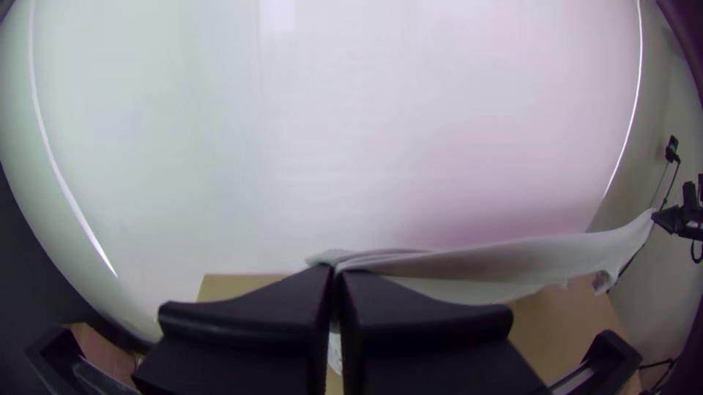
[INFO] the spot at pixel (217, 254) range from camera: 0.531 meters.
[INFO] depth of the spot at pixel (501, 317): 0.038 meters.
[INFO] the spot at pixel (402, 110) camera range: 0.380 meters.
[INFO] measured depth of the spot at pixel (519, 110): 0.383 meters.
